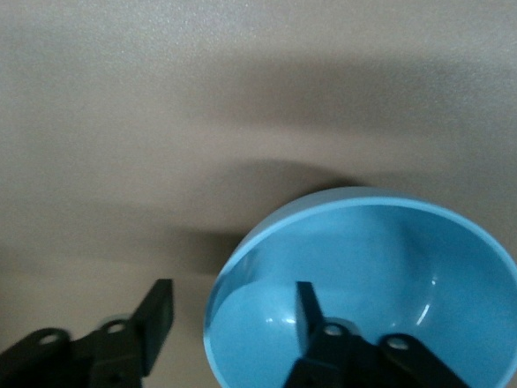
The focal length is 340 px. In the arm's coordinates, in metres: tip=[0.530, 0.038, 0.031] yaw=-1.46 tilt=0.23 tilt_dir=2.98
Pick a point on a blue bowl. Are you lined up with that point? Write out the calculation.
Blue bowl: pixel (392, 262)
Spot straight below the gripper: (237, 288)
Error right in the image ≈ 0.085 m
Error up in the image ≈ 0.006 m
Image right, in the arm's axes = (cos(yaw), sin(yaw)) = (cos(-1.46), sin(-1.46)) = (0.111, -0.994)
Image up, in the arm's axes = (-sin(yaw), cos(yaw)) = (0.994, 0.111)
Move = error right · image right + error up · image up = 0.085 · (0.111, -0.994) + 0.006 · (0.994, 0.111) = (0.015, -0.084) m
Target = tip + move = (0.530, 0.038) + (0.015, -0.084) = (0.545, -0.046) m
Distance to move = √(0.015² + (-0.084)²) = 0.085 m
Lined up (within 0.02 m)? 0.085 ≥ 0.02, so no
